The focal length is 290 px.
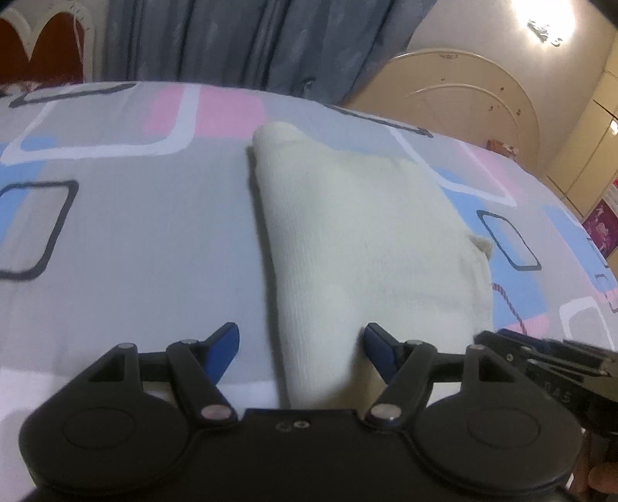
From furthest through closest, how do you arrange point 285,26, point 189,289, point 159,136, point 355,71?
1. point 355,71
2. point 285,26
3. point 159,136
4. point 189,289

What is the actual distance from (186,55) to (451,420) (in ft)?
4.266

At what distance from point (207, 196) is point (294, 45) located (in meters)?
1.095

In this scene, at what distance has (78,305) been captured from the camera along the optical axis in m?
0.128

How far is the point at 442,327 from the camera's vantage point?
6.74 inches

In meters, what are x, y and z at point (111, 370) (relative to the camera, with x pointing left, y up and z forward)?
(0.064, -0.036, 0.076)

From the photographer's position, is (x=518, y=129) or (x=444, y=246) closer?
(x=444, y=246)

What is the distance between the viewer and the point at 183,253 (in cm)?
17.3

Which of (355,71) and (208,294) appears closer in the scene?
(208,294)

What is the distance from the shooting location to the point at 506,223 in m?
0.364

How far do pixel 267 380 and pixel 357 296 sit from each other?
6.9cm

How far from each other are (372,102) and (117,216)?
136.3cm

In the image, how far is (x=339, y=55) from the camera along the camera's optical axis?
0.976 meters

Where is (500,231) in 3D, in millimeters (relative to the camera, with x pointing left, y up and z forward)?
(-281, 43, 338)

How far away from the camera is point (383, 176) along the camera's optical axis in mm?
257

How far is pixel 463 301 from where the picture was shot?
0.191 meters

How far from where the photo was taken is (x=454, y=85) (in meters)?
1.188

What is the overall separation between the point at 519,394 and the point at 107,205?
249 millimetres

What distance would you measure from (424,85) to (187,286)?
1.539 metres

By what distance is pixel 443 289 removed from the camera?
191 millimetres

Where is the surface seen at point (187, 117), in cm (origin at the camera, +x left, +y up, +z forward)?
(13.7, 17.0, 29.3)

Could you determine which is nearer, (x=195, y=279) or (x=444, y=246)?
(x=195, y=279)

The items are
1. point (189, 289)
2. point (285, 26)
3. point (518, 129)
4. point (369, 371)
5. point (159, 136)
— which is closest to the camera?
point (369, 371)
